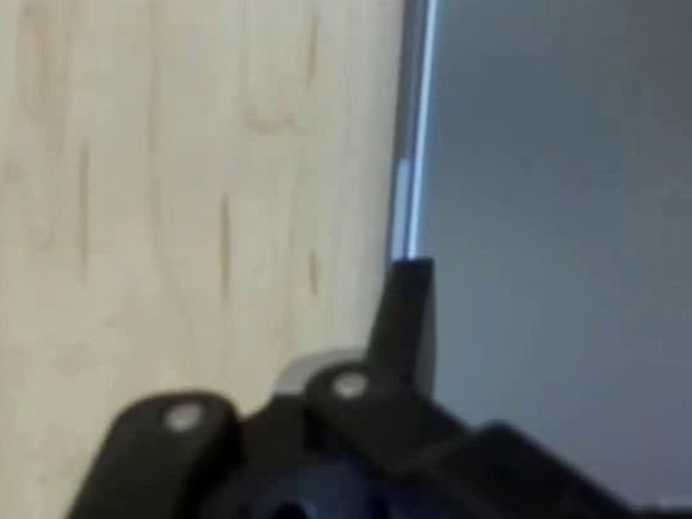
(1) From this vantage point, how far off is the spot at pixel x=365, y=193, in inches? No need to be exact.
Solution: That's 7 inches.
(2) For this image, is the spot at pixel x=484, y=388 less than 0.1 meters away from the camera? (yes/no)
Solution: No.
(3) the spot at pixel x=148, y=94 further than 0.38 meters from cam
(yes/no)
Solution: No.
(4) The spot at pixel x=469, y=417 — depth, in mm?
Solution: Close to 214 millimeters.
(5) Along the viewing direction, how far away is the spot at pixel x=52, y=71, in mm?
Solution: It's about 160 millimeters away.
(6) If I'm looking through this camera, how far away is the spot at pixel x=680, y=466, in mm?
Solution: Maybe 244 millimeters.
